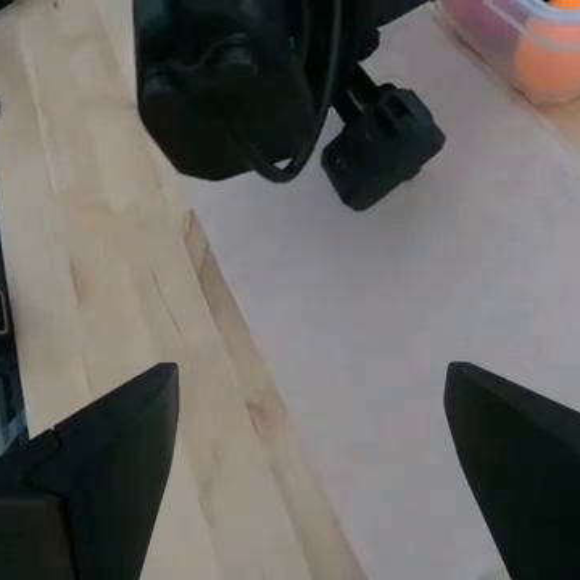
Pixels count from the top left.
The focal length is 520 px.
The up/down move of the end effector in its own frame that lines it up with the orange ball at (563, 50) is 8.2 cm up.
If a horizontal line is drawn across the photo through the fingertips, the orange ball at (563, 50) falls above it.
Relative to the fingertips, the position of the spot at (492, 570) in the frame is lower.
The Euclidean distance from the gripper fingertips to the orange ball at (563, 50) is 29.6 cm.
